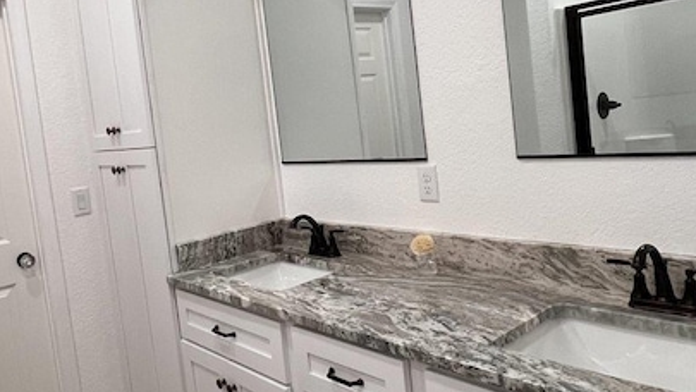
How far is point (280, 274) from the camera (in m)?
2.197
